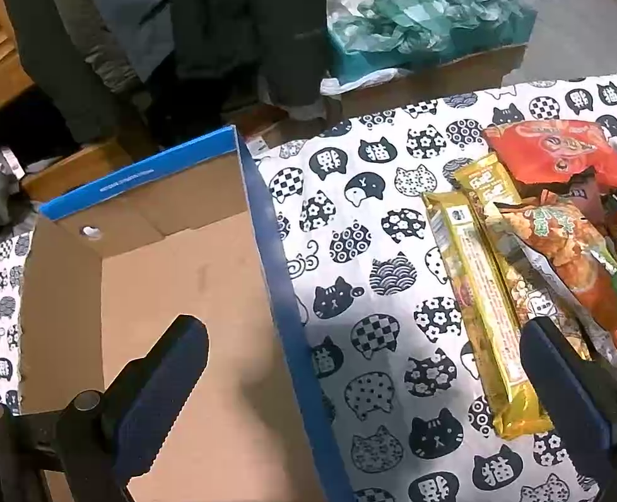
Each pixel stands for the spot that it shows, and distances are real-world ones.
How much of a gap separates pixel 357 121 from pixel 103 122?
450 mm

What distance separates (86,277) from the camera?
0.367m

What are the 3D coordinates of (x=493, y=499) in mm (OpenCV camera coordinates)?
(125, 188, 217)

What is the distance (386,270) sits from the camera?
0.314 metres

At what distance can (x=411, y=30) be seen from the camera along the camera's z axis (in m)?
0.418

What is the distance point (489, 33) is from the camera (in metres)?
0.460

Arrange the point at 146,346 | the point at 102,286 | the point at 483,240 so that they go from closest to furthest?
the point at 483,240, the point at 146,346, the point at 102,286

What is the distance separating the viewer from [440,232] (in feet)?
1.032

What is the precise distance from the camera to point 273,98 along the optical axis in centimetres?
50.5

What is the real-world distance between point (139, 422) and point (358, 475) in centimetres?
24.5

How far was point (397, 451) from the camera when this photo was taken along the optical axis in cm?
25.6

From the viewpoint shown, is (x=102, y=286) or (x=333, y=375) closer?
(x=333, y=375)

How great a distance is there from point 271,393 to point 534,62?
108.1 cm

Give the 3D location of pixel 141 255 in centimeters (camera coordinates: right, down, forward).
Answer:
(-18.4, 0.8, 39.6)

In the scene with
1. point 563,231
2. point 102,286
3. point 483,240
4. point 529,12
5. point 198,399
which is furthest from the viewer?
point 529,12

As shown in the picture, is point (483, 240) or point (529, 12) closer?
point (483, 240)

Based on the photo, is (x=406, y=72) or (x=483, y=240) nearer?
(x=483, y=240)

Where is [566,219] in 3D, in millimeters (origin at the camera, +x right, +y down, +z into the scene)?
(161, -16, 204)

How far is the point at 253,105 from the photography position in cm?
78.1

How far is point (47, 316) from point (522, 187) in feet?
1.435

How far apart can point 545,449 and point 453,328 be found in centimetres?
12.7

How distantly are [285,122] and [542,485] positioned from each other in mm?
701

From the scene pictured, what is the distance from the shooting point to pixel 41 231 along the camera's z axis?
0.313 metres
